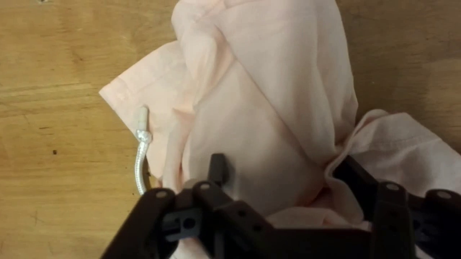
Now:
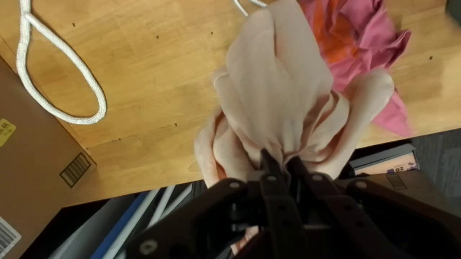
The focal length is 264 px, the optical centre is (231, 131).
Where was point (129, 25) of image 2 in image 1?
[13, 121]
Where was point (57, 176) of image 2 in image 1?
out of view
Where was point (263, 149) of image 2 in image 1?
moved
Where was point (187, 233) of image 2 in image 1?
on the gripper
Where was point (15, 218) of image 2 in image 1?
out of view
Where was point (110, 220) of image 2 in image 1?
out of view
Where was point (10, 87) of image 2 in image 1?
out of view
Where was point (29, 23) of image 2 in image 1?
out of view
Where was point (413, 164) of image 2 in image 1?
out of view
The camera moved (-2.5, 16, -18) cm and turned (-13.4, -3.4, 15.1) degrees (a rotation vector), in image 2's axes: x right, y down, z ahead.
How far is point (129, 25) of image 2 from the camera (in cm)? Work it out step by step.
Match in image 1: (13, 121)
Lens distortion: small
Without the rotation = (13, 121) rotated by (13.4, 3.4, -15.1) degrees = (33, 114)
Disparity in x = 33 - 129 = -96 px
Pixels from centre = 33 - 231 = -198 px
Depth = (focal length × move right - pixels from centre × move ahead) / disparity = (264 × (-2.5) - (-198) × (-18)) / (-96) = (-660 - 3564) / (-96) = -4224 / (-96) = 44.0 cm
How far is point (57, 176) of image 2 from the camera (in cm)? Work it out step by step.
Match in image 1: out of view, so can't triangulate
Depth by eye ≈ 50.4 cm
